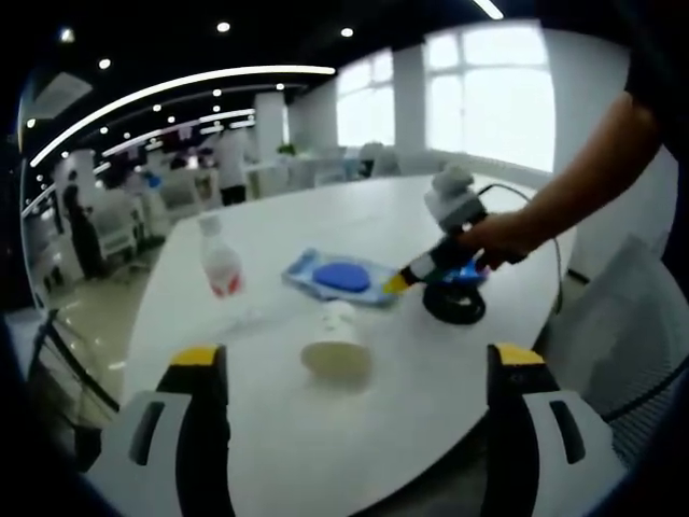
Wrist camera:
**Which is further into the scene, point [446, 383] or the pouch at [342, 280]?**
pouch at [342, 280]

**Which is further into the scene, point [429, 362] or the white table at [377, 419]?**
point [429, 362]

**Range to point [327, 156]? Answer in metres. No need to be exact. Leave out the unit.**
2.65

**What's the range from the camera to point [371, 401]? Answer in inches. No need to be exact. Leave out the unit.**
8

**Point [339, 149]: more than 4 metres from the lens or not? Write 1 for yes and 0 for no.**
0

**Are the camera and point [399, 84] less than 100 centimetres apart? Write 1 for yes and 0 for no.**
0

